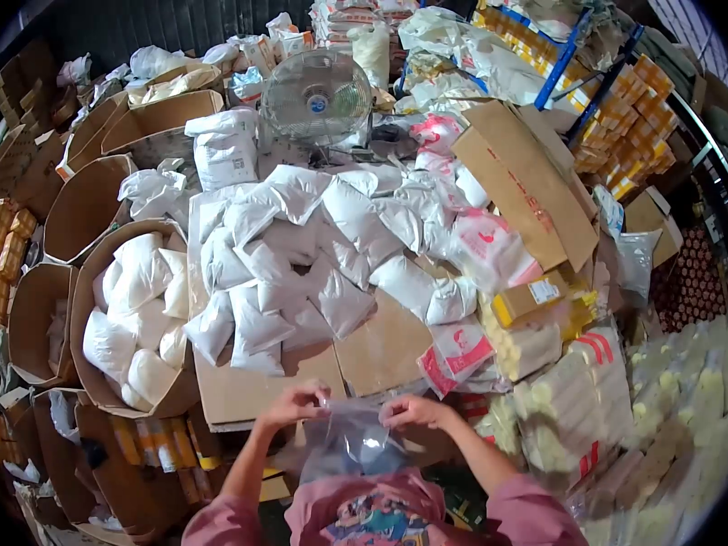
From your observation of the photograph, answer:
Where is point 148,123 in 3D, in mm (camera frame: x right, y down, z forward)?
(-1462, -1018, 1278)

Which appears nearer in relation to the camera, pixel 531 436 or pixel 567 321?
pixel 531 436

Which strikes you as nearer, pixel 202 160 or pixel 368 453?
pixel 368 453

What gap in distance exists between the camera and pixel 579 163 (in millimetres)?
1355

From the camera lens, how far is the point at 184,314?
0.931 metres

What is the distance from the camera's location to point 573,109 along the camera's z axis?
1120 millimetres

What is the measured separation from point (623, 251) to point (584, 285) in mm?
709

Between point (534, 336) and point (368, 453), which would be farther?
point (534, 336)

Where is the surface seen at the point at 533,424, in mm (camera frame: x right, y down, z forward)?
(649, 580, 813)

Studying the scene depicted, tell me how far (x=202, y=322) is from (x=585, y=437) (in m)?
1.405

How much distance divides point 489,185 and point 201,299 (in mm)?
1105

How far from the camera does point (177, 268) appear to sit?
936 mm

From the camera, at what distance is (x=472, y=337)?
0.925 m

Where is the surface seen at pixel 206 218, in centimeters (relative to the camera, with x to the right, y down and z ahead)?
(-58.4, -20.2, 91.0)

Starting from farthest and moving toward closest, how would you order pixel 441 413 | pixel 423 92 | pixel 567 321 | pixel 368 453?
pixel 423 92
pixel 567 321
pixel 368 453
pixel 441 413

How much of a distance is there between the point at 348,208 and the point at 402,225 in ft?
0.608

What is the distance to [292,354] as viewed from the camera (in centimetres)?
79.5

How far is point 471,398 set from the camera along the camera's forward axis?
49.15 inches

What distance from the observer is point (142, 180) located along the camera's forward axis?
966 millimetres

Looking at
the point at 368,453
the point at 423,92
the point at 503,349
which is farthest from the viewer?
the point at 423,92

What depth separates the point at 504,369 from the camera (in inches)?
33.99

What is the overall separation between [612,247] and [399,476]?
203.4 cm

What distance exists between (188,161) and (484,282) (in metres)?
1.706
